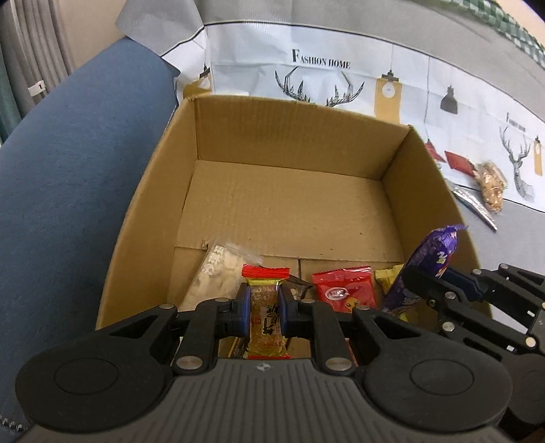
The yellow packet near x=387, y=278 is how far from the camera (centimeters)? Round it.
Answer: About 24 centimeters from the camera.
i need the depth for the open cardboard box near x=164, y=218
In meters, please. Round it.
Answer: Estimated at 0.22 meters.
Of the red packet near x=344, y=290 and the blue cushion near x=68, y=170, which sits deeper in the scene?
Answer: The red packet is further away.
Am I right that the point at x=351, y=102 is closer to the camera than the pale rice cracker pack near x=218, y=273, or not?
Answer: No.
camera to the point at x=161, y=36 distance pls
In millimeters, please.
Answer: Its depth is about 313 millimeters.
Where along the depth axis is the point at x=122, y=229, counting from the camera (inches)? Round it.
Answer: Roughly 6 inches.
